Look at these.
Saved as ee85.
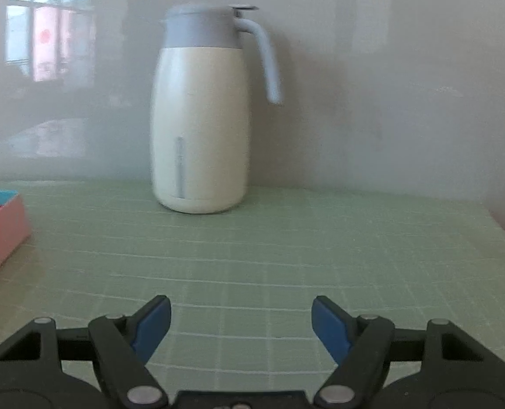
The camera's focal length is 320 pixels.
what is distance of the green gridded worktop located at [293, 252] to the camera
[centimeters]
35.3 cm
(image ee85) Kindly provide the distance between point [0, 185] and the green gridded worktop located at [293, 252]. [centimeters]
53.8 cm
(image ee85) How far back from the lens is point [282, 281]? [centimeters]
30.7 cm
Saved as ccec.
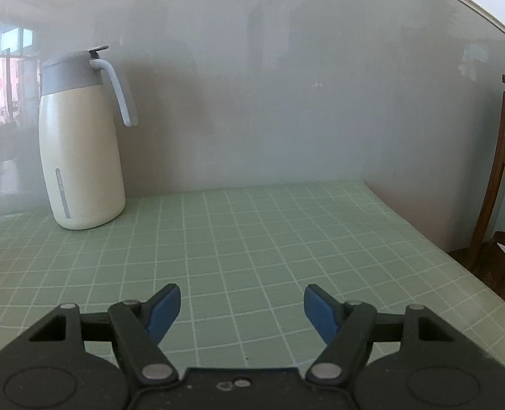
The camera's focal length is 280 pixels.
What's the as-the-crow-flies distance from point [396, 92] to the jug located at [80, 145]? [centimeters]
60.5 cm
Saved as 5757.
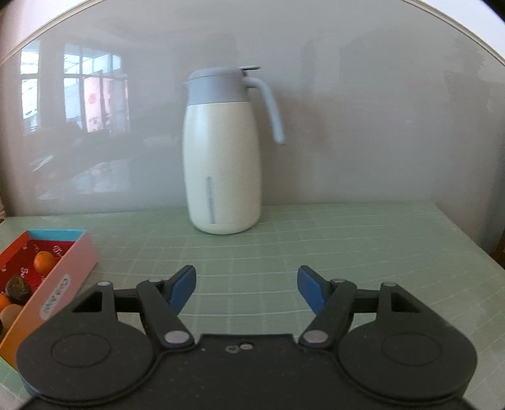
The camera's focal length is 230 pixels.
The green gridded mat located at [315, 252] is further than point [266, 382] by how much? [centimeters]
29.6 cm
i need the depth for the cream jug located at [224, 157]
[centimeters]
33.7 cm
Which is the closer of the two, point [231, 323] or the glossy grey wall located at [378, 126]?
Point [231, 323]
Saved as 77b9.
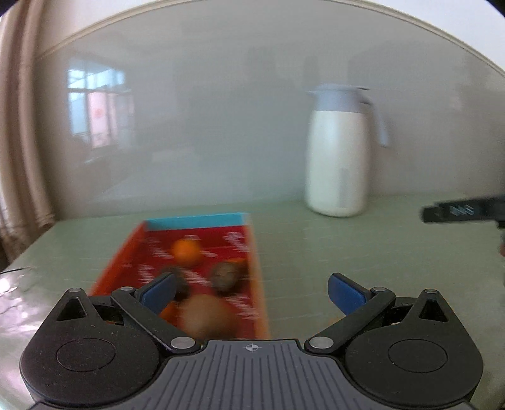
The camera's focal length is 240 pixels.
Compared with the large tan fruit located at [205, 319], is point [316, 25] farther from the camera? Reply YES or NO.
YES
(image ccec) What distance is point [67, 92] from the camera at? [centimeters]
31.3 cm
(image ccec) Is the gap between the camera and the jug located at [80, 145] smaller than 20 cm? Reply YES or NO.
NO
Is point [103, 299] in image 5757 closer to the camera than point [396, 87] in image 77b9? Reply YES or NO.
YES
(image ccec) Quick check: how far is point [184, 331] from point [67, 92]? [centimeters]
33.9 cm
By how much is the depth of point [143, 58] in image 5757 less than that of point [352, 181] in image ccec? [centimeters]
21.9 cm
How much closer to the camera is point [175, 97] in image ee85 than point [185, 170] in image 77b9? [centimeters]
17.2 cm
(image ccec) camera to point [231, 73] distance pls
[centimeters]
46.4 cm
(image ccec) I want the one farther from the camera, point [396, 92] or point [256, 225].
Point [396, 92]
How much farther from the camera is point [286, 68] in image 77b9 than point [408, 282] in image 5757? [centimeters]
19.8 cm
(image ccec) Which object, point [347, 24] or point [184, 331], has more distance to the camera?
Point [347, 24]
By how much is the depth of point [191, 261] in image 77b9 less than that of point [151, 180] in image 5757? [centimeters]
16.5 cm
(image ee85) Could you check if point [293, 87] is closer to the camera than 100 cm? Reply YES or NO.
YES
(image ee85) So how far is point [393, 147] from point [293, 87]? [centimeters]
19.2 cm
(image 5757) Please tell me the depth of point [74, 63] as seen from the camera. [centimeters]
35.2 cm
